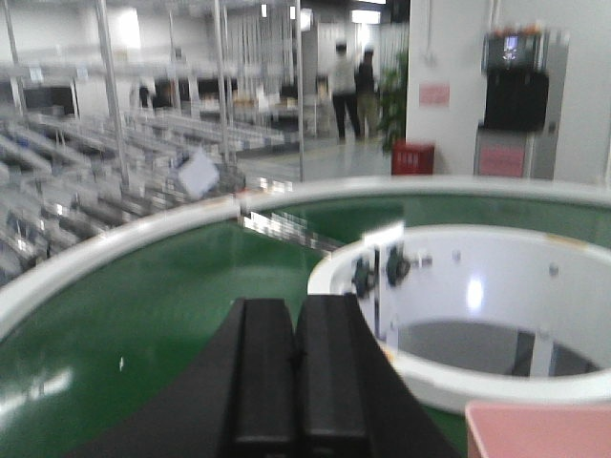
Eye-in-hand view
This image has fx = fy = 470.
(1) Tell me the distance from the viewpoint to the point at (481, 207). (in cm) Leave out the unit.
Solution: 142.1
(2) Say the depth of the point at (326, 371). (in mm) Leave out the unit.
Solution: 89
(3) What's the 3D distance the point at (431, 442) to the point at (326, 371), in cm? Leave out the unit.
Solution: 2.1
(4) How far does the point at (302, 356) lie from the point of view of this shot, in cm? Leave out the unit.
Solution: 9.9
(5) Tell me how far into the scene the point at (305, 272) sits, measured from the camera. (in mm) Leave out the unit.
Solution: 1002
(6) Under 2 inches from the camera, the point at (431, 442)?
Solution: No
